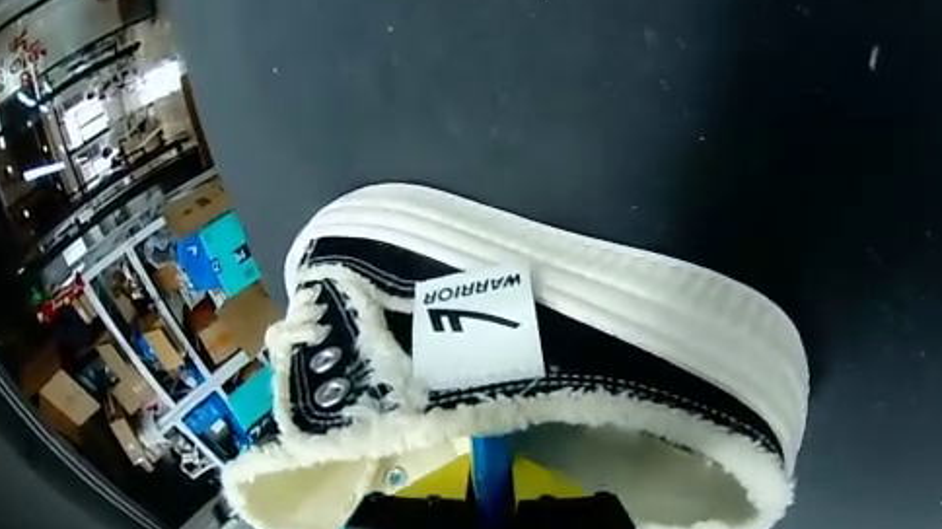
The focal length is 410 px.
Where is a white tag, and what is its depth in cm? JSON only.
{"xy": [477, 327], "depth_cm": 10.4}
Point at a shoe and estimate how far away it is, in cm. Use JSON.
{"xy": [666, 403], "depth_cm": 8.1}
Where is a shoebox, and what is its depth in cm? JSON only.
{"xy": [195, 209], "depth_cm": 122.1}
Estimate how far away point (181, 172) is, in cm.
197.3
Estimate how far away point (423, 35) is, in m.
0.12
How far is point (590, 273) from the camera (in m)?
0.11
